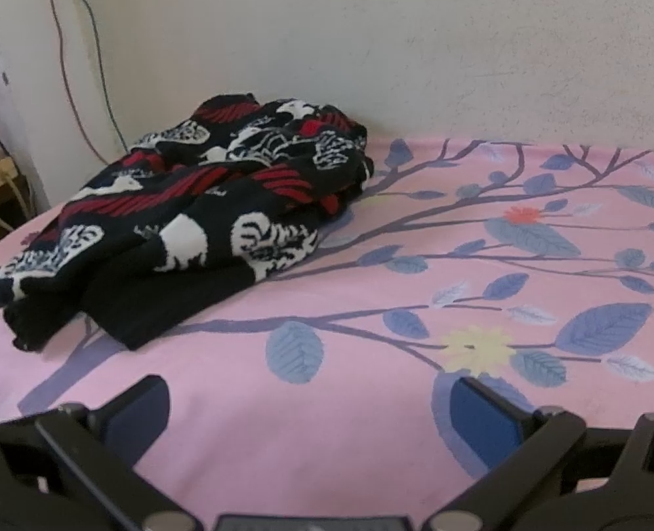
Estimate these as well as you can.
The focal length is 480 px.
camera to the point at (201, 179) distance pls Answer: around 29.7 centimeters
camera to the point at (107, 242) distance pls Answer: around 27.9 centimeters
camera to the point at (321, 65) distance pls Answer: around 48.7 centimeters
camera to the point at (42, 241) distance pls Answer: around 32.1 centimeters
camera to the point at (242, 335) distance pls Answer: around 25.2 centimeters
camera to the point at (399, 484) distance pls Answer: around 15.6 centimeters
